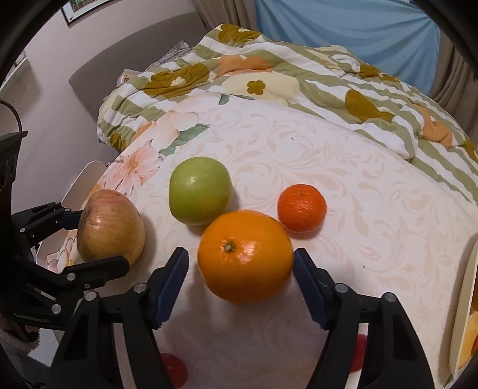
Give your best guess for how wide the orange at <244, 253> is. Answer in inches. 2.1 inches
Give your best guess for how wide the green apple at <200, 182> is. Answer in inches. 1.8 inches
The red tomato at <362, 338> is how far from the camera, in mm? 74 millimetres
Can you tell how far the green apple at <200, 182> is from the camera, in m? 0.119 metres
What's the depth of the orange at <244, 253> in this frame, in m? 0.089 metres
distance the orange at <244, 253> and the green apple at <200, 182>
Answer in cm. 5.7 centimetres
